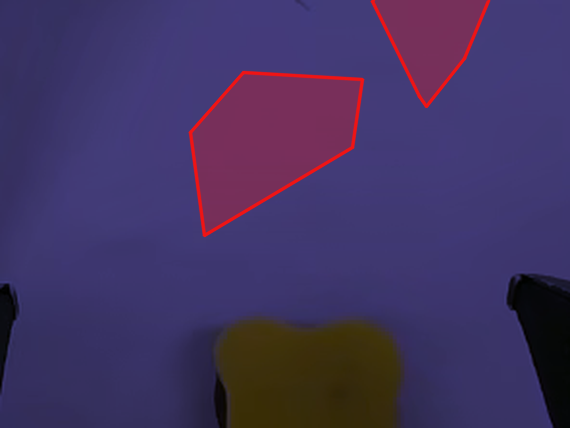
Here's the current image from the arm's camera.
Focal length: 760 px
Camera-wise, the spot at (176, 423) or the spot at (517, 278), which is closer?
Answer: the spot at (517, 278)
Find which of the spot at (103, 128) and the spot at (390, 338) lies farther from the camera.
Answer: the spot at (103, 128)
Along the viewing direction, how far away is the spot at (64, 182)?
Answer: 15.9 cm
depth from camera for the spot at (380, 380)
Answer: 13.7 cm
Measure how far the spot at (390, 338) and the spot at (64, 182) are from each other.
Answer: 7.5 cm
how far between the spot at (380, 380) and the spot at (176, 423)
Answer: 4.0 cm
